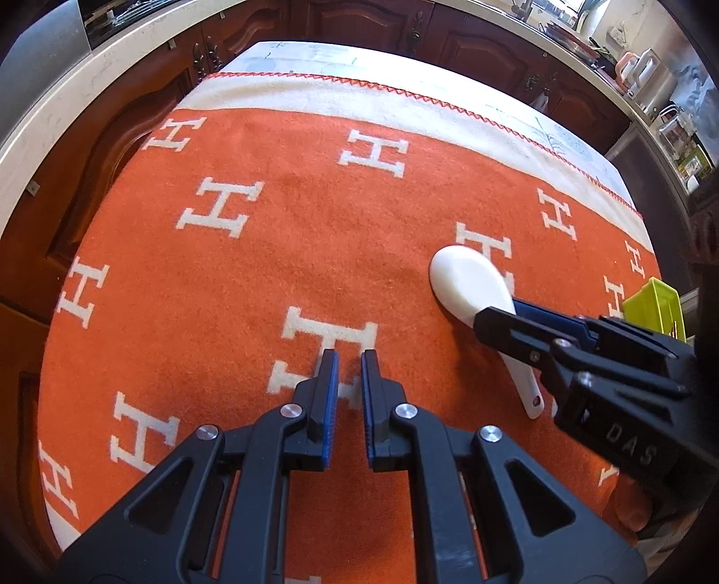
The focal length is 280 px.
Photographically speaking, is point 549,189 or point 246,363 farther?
point 549,189

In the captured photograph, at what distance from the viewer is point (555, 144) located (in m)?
0.260

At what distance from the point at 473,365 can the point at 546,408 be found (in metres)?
0.068

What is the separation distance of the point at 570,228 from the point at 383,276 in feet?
0.643

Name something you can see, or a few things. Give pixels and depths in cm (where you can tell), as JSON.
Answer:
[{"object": "green utensil tray", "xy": [656, 296]}, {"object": "spoon", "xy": [467, 282], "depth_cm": 14.3}]

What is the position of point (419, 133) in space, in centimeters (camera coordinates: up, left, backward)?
(12.6, -5.6, -20.5)

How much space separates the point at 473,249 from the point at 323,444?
14.6 cm

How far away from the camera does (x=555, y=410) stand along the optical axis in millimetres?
133

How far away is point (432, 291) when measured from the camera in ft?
0.497

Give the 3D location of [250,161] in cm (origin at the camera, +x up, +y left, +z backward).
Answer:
(8.5, 7.1, -17.0)

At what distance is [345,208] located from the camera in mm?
164

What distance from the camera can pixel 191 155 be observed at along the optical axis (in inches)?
6.61

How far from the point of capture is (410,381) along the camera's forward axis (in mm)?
131

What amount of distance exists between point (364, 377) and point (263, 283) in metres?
0.074

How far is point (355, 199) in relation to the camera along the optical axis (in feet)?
0.551

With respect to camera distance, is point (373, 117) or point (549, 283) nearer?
point (549, 283)

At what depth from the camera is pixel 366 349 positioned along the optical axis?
126 millimetres

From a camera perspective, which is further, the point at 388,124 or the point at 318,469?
the point at 388,124
